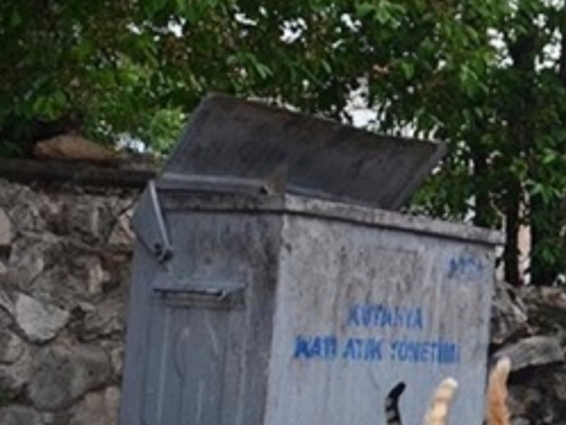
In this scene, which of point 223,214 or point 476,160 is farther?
point 476,160

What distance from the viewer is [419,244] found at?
7.79m

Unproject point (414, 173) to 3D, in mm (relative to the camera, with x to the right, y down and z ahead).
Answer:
(718, -211, 8740)

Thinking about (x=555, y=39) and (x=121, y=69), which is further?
(x=555, y=39)

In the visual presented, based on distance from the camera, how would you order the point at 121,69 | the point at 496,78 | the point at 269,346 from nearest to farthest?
the point at 269,346 → the point at 121,69 → the point at 496,78

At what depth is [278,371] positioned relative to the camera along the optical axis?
278 inches

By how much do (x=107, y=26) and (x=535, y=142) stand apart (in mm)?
3221

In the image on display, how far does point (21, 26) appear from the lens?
819 cm

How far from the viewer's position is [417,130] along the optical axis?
32.3 feet

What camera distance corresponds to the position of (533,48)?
1021cm

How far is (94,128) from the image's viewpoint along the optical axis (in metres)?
10.4

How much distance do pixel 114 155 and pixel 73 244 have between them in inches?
28.4

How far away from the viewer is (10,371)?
27.6 feet

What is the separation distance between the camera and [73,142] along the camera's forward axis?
30.0 feet

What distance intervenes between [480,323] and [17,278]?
7.96ft

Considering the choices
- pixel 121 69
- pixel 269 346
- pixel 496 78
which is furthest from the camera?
pixel 496 78

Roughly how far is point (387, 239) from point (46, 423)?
2.15 metres

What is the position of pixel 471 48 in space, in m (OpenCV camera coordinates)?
(1.07, -0.93, 9.09)

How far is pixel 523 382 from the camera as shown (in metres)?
9.72

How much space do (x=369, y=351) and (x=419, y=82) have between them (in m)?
2.50

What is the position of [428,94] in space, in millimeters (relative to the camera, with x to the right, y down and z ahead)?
(867, -705, 9568)

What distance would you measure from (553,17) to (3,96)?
11.7 ft

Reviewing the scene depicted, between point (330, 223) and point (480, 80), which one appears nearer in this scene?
point (330, 223)
